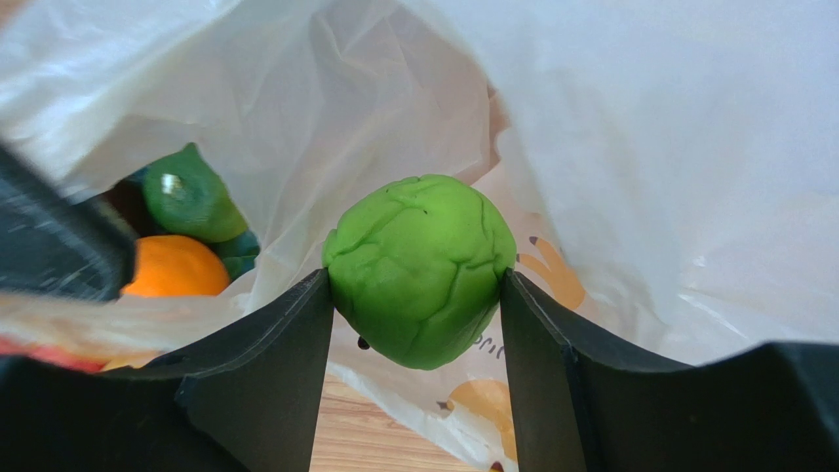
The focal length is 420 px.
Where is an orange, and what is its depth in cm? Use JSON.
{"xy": [179, 271], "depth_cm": 24.9}
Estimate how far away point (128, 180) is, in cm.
27.6
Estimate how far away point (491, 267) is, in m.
0.138
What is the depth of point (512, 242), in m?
0.151
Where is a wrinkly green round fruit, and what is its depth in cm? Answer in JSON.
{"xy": [417, 256], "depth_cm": 12.9}
